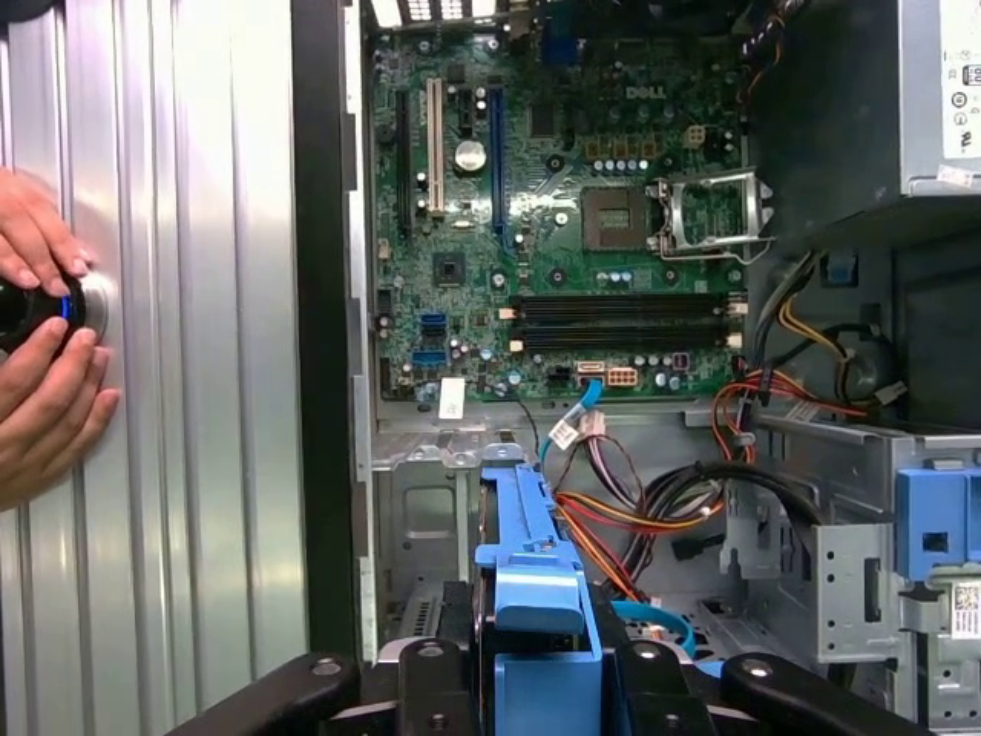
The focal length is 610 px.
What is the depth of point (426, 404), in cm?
40.7
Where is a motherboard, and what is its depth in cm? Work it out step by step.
Location: (529, 152)
Endpoints: (556, 38), (561, 398)
Apparent size = sqrt((561 - 556)^2 + (398 - 38)^2) = 360 px
True size ≈ 23.5 cm
Depth = focal length * true size / apparent size = 610 * 23.5 / 360 = 39.8 cm
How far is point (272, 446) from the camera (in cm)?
42.0
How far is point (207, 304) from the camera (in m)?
0.417
